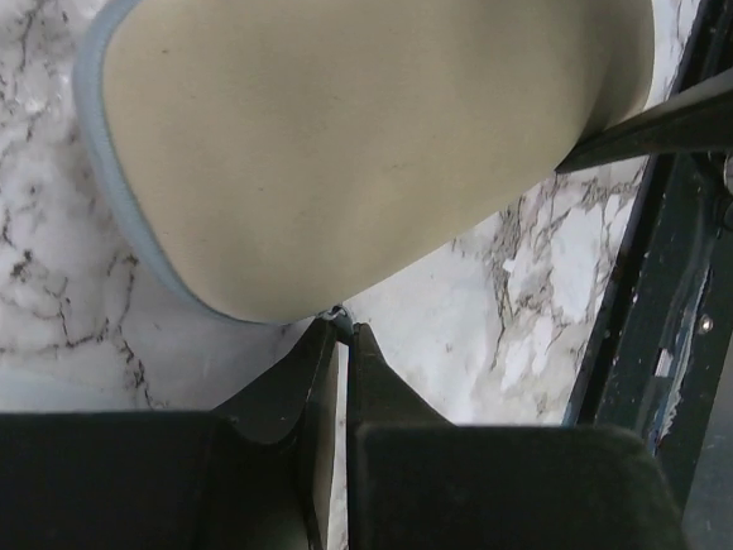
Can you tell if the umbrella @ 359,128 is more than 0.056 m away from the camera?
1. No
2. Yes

2

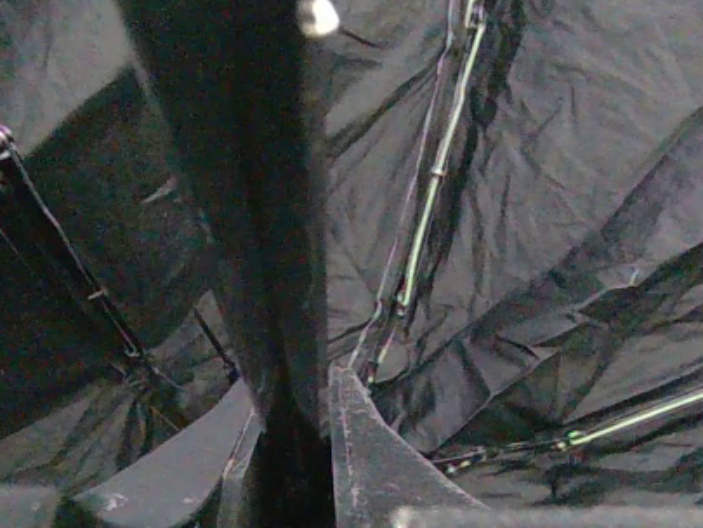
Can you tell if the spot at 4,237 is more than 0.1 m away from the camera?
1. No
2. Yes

2

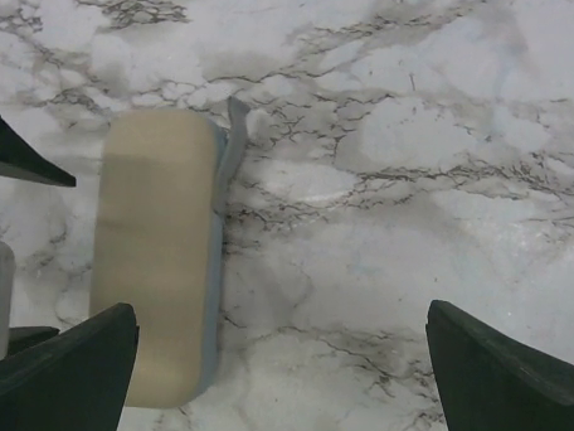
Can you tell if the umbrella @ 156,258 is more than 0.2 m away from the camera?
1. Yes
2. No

1

